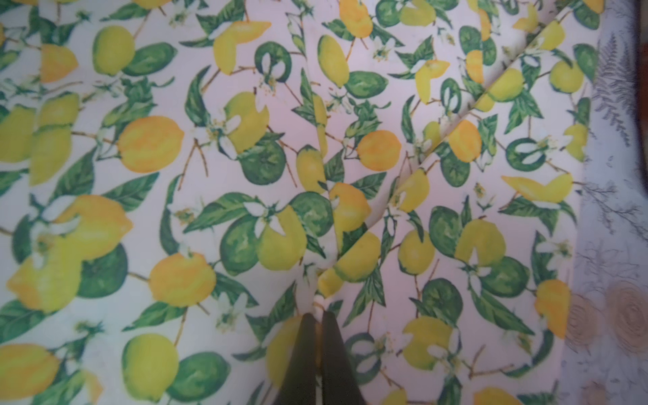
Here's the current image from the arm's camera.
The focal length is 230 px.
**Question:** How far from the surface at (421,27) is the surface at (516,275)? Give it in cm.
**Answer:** 14.5

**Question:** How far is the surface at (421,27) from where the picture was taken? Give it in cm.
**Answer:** 14.1

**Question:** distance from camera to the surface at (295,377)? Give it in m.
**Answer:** 0.062

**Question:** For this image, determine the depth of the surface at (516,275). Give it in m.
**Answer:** 0.121

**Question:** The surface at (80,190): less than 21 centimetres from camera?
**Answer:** Yes

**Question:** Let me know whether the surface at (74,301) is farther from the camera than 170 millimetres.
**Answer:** No

